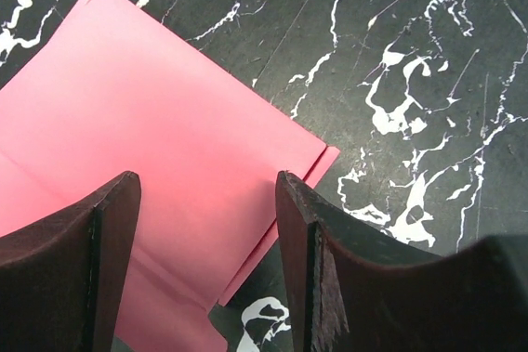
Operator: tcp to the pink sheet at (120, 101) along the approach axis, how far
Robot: Something like 3.2cm.
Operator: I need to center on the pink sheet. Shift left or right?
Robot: Left!
